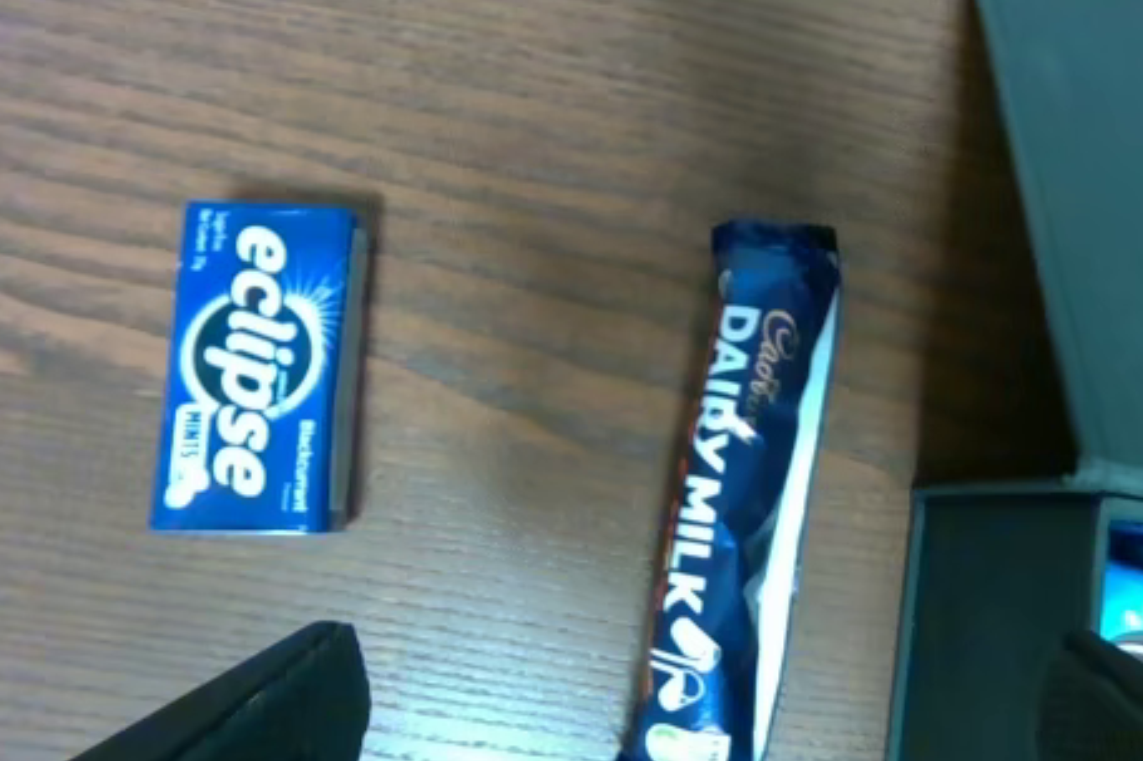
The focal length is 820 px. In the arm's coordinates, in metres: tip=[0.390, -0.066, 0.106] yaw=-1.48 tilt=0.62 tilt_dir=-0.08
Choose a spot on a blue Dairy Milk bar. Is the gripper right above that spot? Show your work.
Blue Dairy Milk bar: at (739, 518)
Going straight down, the gripper lands at: (633, 581)
Error right in the image ≈ 0.023 m
Error up in the image ≈ 0.016 m
Image right, in the arm's axes = (cos(yaw), sin(yaw)) = (cos(-1.48), sin(-1.48)) = (0.091, -0.996)
Image up, in the arm's axes = (-sin(yaw), cos(yaw)) = (0.996, 0.091)
Move = error right × image right + error up × image up = 0.023 × (0.091, -0.996) + 0.016 × (0.996, 0.091) = (0.018, -0.021) m
Goal = tip + move = (0.390, -0.066) + (0.018, -0.021) = (0.408, -0.087) m
Length of the move = √(0.018² + (-0.021)²) = 0.028 m
Lined up (within 0.02 m)? 0.028 ≥ 0.02, so no
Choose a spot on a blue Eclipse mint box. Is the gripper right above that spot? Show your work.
Blue Eclipse mint box: at (265, 365)
Going straight down, the gripper lands at: (633, 581)
Error right in the image ≈ -0.086 m
Error up in the image ≈ 0.049 m
Image right, in the arm's axes = (cos(yaw), sin(yaw)) = (cos(-1.48), sin(-1.48)) = (0.091, -0.996)
Image up, in the arm's axes = (-sin(yaw), cos(yaw)) = (0.996, 0.091)
Move = error right × image right + error up × image up = -0.086 × (0.091, -0.996) + 0.049 × (0.996, 0.091) = (0.041, 0.090) m
Goal = tip + move = (0.390, -0.066) + (0.041, 0.090) = (0.431, 0.024) m
Length of the move = √(0.041² + 0.090²) = 0.099 m
Lined up (within 0.02 m)? 0.099 ≥ 0.02, so no
